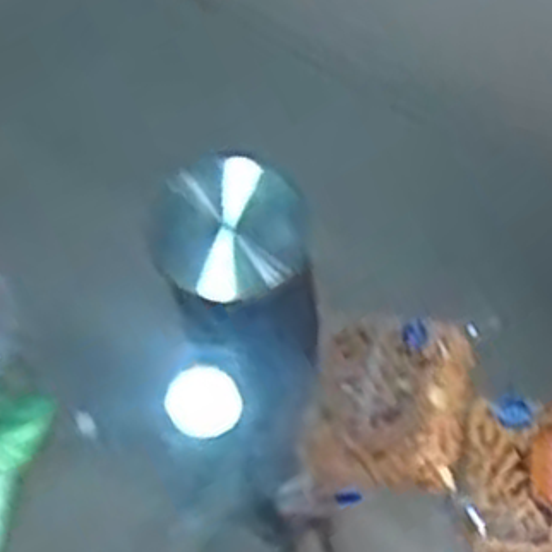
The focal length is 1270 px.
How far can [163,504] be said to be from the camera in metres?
1.102

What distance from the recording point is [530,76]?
1.604 m

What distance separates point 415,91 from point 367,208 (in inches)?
6.29

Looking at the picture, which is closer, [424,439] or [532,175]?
[424,439]

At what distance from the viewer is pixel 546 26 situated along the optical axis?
5.250 feet

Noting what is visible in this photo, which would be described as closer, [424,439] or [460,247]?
[424,439]

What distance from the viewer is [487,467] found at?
1.752 ft

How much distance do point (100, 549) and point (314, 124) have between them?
2.163 ft

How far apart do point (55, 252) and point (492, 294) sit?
0.560 meters

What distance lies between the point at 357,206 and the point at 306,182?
0.229ft

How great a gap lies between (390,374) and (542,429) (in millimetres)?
69

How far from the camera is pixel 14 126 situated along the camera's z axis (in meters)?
1.545

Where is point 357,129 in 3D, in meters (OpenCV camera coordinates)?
(0.101, -0.181, 1.567)

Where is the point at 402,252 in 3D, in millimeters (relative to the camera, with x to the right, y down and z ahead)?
(157, -29, 1578)

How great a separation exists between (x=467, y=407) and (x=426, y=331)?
0.036m

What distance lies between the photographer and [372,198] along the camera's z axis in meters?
1.566

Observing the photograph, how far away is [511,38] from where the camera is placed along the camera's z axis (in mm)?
1596

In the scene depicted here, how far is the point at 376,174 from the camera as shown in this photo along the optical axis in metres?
1.572

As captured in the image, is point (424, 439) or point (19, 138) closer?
point (424, 439)

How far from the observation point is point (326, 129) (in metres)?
1.563

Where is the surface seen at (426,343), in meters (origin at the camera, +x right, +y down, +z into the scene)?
(0.064, 0.029, 0.545)
